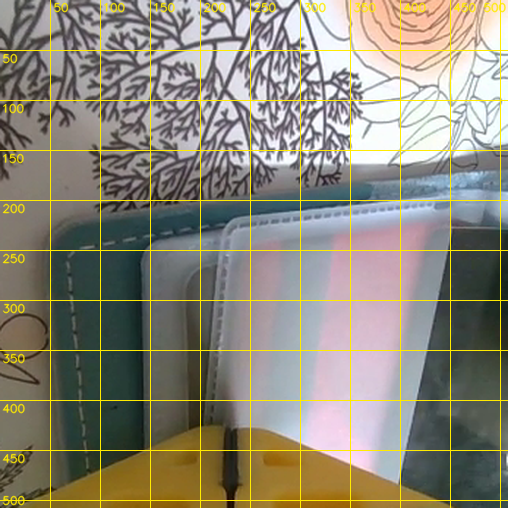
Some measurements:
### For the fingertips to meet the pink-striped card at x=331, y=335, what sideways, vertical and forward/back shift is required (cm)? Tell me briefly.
About 1.8 cm to the right, 1.3 cm up and 1.5 cm forward.

